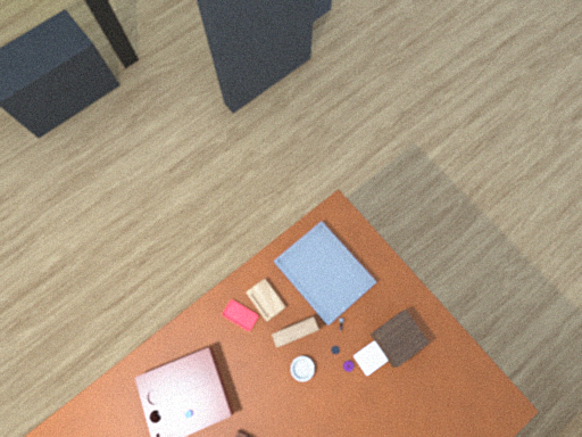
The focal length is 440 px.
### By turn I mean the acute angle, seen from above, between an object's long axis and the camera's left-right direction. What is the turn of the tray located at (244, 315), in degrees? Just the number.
30

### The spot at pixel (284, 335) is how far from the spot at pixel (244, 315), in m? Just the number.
0.14

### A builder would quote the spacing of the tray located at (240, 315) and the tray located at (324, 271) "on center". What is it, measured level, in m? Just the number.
0.25

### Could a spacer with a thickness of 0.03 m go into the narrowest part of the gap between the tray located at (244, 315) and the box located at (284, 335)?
yes

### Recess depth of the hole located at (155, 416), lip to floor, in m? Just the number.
0.05

